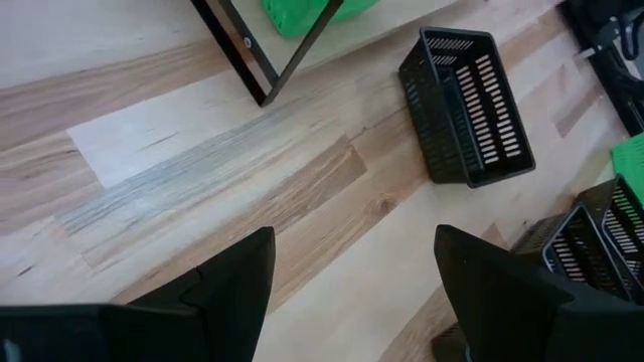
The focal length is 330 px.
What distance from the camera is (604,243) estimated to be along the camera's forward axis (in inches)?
14.70

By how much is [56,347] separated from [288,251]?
220 mm

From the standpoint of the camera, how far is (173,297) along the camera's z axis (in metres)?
0.06

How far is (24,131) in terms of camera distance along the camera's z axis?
0.19 meters

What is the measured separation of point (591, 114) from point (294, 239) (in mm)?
588

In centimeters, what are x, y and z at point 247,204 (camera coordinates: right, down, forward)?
(-5.9, 1.5, 24.7)

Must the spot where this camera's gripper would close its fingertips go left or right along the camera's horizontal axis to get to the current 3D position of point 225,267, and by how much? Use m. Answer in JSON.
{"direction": "left", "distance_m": 0.033}

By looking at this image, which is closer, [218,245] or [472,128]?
[218,245]

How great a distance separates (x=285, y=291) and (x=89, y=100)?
18.8 cm

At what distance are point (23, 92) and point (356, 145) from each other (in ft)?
0.79

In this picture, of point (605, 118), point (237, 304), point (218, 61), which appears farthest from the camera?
point (605, 118)

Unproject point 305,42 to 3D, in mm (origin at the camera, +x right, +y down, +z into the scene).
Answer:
(-11, -82, 187)

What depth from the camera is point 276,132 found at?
0.27 m

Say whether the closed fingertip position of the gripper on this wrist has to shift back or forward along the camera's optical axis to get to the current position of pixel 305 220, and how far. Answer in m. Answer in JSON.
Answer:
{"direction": "forward", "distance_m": 0.157}

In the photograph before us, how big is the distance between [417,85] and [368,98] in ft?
0.17

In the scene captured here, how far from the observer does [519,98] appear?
1.501 feet

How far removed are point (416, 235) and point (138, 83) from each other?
0.27m

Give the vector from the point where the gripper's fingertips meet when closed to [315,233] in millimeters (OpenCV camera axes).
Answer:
(-18, 21, 158)

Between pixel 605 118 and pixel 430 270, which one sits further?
pixel 605 118

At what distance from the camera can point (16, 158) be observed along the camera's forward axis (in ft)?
0.62

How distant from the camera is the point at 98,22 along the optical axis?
223mm

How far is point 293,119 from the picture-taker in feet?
0.92

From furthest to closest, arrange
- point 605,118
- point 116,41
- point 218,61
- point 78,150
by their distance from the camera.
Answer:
point 605,118, point 218,61, point 116,41, point 78,150

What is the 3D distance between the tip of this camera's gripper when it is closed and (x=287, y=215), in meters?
0.16

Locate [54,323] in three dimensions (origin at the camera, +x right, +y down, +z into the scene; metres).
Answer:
(-0.029, 0.015, 0.035)

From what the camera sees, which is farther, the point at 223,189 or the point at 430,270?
the point at 430,270

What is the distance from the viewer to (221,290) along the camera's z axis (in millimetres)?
65
